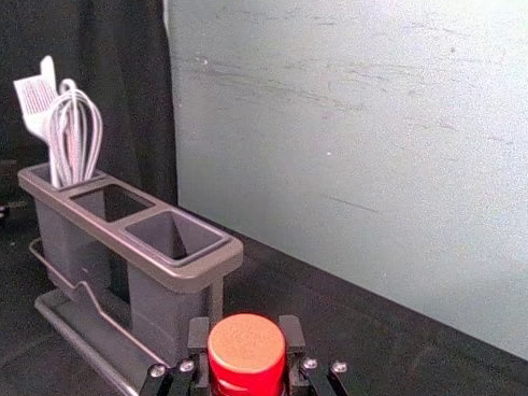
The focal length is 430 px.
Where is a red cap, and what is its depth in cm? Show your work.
Pixel: (247, 361)
Opposite edges: (209, 364), (285, 364)
Size in pixels = 285 - 209 = 76 px
Physical size ≈ 2.3 cm
Distance = focal length × physical size / size in pixels = 430 × 2.3 / 76 = 13.0 cm
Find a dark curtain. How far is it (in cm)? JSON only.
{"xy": [34, 4], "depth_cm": 86.1}
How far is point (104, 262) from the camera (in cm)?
41.9
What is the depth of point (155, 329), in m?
0.306
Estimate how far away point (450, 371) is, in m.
0.389
